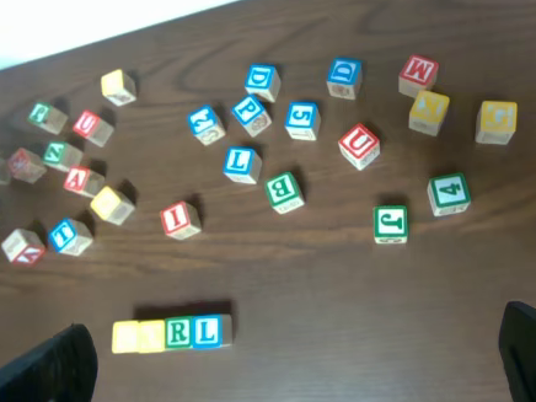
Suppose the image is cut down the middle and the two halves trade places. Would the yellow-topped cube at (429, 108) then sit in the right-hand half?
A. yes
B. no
B
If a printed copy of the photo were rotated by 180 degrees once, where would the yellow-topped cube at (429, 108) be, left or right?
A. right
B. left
B
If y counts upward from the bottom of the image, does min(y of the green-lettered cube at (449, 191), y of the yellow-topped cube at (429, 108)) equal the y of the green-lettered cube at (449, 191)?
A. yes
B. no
A
